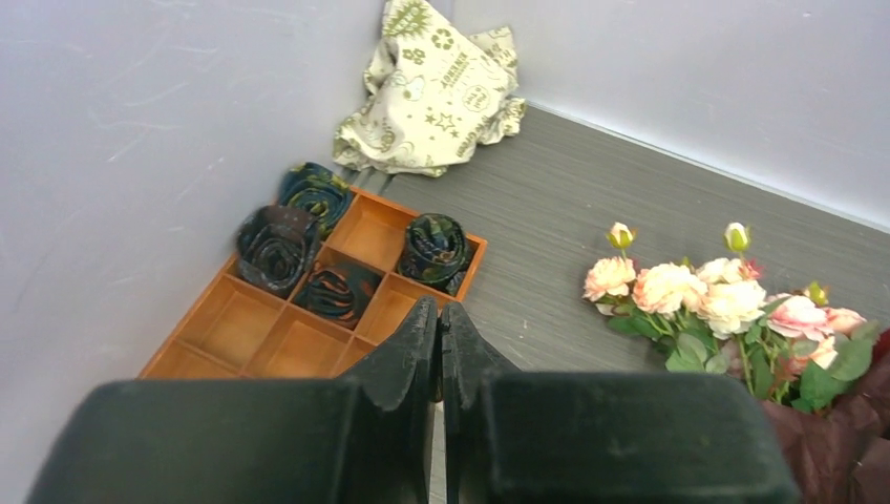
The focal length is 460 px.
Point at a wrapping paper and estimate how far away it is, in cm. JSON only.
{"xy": [440, 107], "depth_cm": 60.6}
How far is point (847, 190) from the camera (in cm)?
66.6
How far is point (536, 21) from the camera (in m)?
0.653
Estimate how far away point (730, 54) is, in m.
0.585
